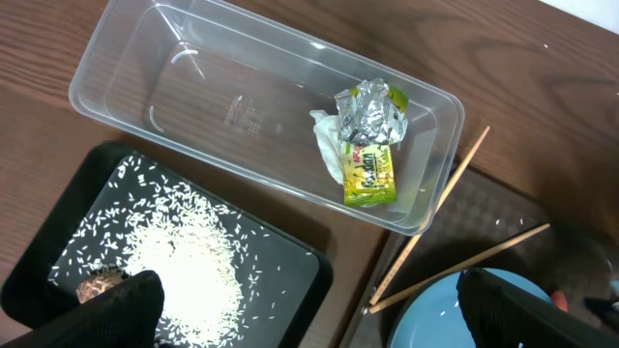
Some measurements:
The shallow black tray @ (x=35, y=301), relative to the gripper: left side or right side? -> left
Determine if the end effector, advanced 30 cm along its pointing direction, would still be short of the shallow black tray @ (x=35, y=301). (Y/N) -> N
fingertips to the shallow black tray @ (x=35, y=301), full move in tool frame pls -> left 27.7 cm, down 17.9 cm, forward 15.3 cm
